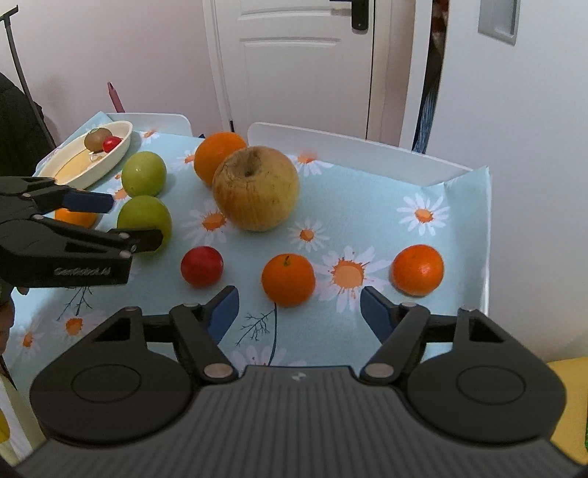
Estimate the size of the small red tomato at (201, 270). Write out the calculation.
Real span ≈ 3.1 cm
Edge pixels: (201, 246), (201, 287)
Span in the image = 287 - 246 = 41 px
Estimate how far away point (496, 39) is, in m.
0.178
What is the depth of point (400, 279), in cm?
18.2
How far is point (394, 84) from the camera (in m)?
0.951
